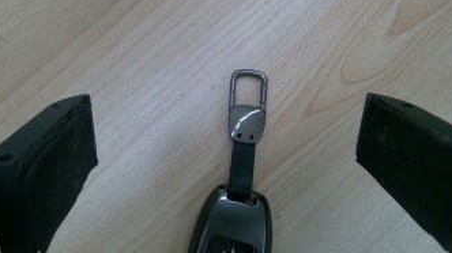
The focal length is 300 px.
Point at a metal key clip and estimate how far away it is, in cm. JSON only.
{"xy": [247, 114], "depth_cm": 16.4}
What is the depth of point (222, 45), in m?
0.18
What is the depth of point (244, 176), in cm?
15.4
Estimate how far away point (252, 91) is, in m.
0.17
